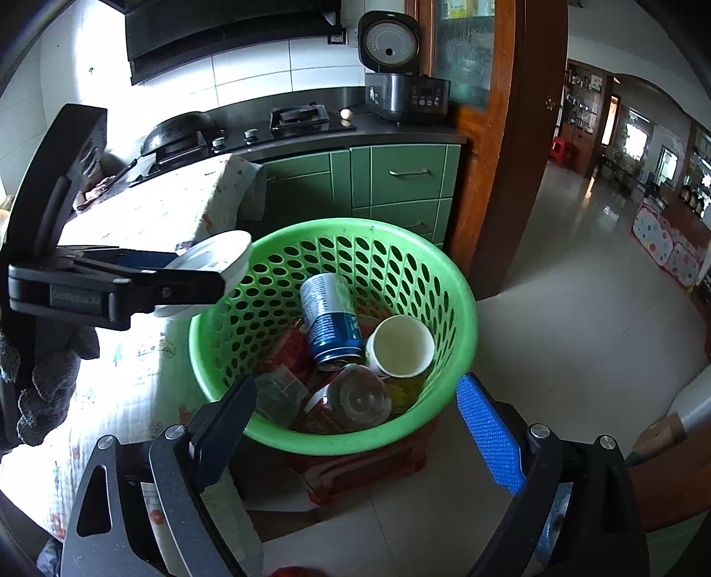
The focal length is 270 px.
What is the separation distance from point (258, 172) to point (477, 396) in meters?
0.704

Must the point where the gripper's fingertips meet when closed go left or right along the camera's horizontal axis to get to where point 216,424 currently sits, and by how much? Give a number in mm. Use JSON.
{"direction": "left", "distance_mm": 46}

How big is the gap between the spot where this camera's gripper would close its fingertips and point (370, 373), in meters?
0.140

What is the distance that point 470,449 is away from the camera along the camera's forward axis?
79.2 centimetres

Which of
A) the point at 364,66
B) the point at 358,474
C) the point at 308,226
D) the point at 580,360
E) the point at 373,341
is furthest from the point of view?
the point at 580,360

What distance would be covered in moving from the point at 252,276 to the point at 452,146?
79.0cm

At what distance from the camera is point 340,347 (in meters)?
0.301

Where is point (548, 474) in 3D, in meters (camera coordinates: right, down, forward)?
(0.051, 0.045, 0.047)

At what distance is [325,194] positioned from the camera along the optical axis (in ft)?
2.548

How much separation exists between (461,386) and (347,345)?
0.203m

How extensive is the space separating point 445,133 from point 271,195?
22.68 inches

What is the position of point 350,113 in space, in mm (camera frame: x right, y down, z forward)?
(-14, -663, 794)

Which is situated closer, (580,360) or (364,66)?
(364,66)

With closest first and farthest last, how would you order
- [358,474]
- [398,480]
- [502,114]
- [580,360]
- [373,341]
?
[373,341], [358,474], [502,114], [398,480], [580,360]

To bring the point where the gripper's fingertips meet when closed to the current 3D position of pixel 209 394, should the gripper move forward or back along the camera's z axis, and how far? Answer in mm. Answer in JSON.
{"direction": "forward", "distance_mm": 50}

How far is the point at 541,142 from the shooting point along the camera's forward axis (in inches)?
25.72

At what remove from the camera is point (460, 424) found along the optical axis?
2.822 feet

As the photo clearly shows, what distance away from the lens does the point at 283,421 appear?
0.828 ft

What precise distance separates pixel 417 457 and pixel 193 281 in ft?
2.238

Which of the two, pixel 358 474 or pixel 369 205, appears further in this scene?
pixel 369 205

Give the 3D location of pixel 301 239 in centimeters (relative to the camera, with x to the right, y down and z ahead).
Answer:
(-6.6, -7.9, 33.1)

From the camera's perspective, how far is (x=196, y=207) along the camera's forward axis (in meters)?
0.360

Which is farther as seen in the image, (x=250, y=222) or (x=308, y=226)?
(x=250, y=222)

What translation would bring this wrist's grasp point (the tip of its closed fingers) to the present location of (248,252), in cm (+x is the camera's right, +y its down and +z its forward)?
(-6.9, -6.8, 3.4)

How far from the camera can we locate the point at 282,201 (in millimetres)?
749

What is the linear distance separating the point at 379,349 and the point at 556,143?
463.8 centimetres

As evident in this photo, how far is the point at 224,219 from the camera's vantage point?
41.8 centimetres
